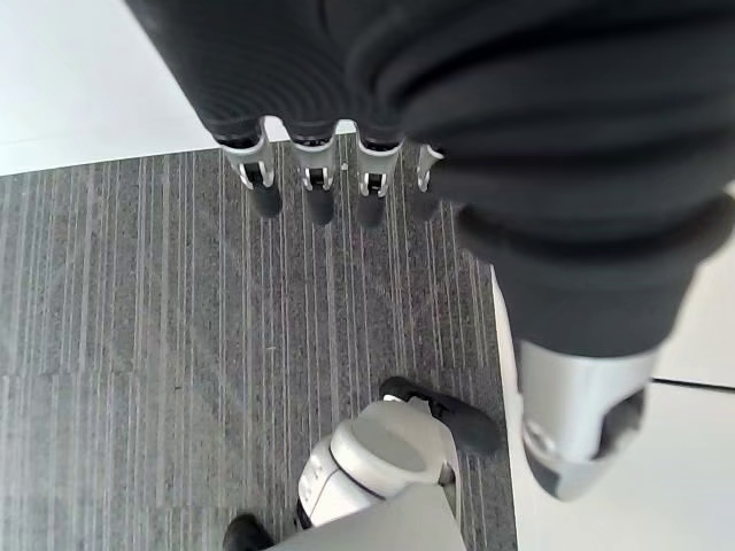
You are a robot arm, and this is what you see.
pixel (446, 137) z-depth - 6.5cm
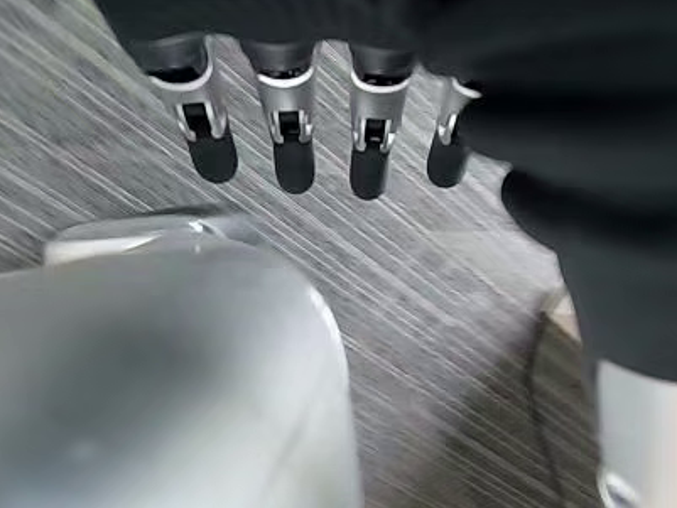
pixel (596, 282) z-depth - 6.9cm
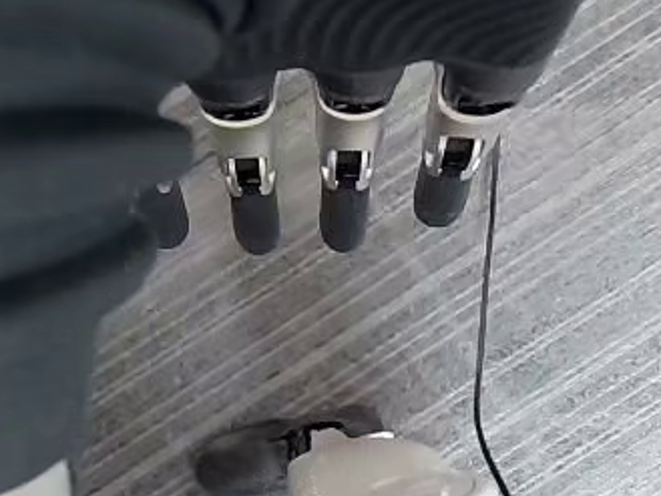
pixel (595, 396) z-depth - 61.0cm
